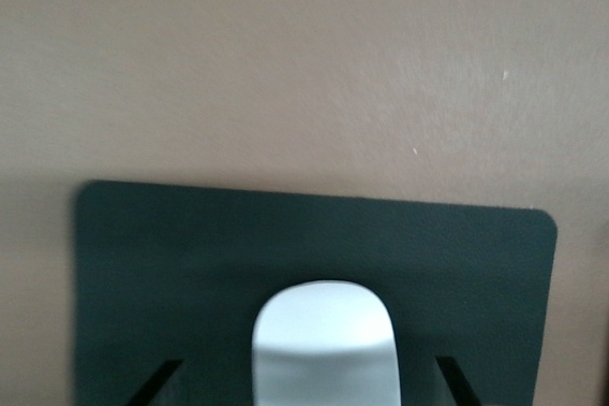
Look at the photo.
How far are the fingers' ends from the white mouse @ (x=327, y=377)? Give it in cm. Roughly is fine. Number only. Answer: 1
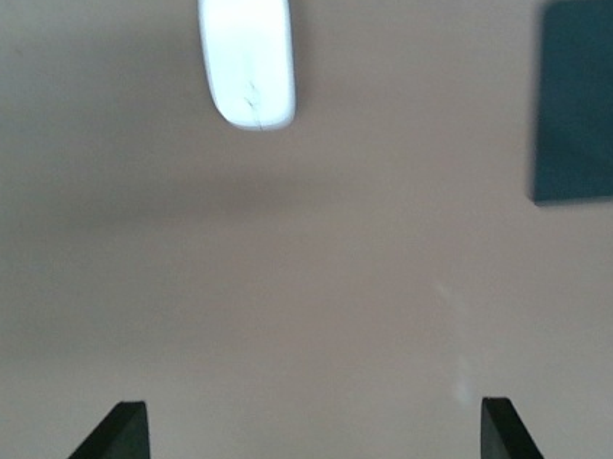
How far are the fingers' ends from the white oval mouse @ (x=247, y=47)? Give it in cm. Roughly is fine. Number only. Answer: 30
